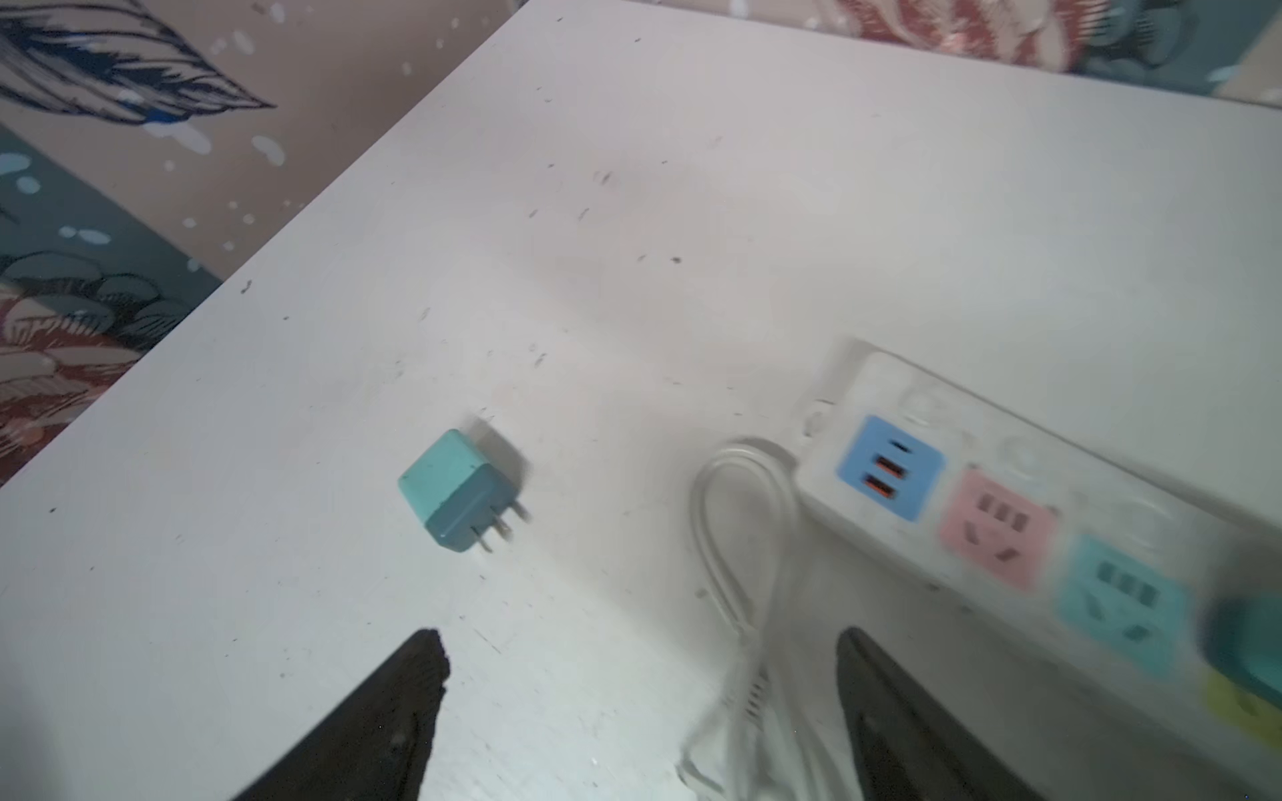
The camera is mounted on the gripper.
Operator: If the white power strip and the teal plug swapped places, which one would move leftward in the picture, the teal plug or the white power strip?
Options: the white power strip | the teal plug
Robot: the white power strip
Operator: Which direction, right or left as seen in the image, should the white power strip be nudged to get it closer to the teal plug?
Options: right | left
Robot: left
